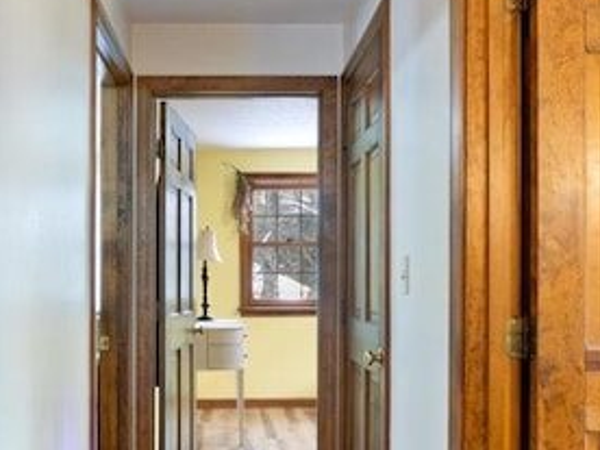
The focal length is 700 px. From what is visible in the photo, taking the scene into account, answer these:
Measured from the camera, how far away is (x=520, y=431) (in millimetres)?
1563

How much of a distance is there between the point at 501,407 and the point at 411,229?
2.26 feet

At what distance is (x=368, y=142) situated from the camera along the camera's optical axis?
2.85 metres

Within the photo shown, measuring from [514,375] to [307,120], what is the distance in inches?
149

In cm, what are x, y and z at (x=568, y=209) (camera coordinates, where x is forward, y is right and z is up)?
(156, 57, 3)

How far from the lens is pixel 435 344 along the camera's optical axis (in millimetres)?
1814

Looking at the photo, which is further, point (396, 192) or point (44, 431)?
point (396, 192)

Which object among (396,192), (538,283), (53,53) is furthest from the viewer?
(396,192)

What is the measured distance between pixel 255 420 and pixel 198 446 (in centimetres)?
104

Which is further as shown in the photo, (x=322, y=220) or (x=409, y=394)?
(x=322, y=220)

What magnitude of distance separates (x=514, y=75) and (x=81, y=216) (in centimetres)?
130

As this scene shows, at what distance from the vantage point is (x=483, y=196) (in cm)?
158

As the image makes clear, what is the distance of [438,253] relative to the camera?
1.82 m

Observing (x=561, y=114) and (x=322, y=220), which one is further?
(x=322, y=220)

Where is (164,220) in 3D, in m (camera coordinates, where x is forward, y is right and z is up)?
(3.33, -0.67, 0.01)

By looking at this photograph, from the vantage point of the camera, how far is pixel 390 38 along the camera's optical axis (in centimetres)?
246

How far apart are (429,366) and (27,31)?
1.30m

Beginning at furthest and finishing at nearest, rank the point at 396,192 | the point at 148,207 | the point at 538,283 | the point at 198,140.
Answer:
the point at 198,140 > the point at 148,207 > the point at 396,192 > the point at 538,283

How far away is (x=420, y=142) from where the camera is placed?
2.03 m

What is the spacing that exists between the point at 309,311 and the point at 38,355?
15.8 ft

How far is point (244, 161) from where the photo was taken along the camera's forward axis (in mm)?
6358

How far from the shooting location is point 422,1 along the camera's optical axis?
2.06 metres

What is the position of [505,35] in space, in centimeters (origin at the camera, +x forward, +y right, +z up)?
(162, 44, 41)
